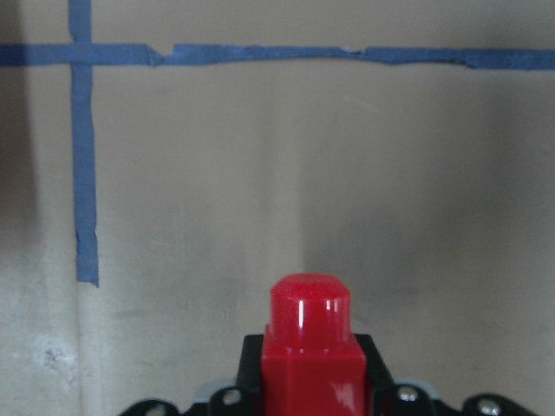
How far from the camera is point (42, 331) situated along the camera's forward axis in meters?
0.19

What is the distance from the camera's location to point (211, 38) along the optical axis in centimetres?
19.2

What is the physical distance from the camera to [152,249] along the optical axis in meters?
0.20

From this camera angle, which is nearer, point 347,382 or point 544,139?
point 347,382

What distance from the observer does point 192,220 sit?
195mm

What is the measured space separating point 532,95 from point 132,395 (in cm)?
24.1

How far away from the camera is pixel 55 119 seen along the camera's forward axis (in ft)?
0.62

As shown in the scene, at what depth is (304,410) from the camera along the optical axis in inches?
4.91

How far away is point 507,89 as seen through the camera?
0.660 feet

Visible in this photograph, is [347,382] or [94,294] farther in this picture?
[94,294]

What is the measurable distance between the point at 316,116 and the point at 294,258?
0.07m

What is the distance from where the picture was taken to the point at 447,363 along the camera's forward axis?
206 mm

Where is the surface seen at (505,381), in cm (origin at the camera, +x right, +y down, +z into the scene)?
(11.5, 8.8, 20.9)

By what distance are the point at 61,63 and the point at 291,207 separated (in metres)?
0.12

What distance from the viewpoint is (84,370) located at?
0.643ft

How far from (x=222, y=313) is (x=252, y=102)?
0.10 meters

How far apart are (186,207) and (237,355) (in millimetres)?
75

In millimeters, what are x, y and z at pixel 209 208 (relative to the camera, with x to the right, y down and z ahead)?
(-32, 0, 196)

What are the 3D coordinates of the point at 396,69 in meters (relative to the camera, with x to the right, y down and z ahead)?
(0.056, -0.066, 0.198)

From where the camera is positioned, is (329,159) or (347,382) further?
(329,159)

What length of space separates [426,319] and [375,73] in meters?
0.12
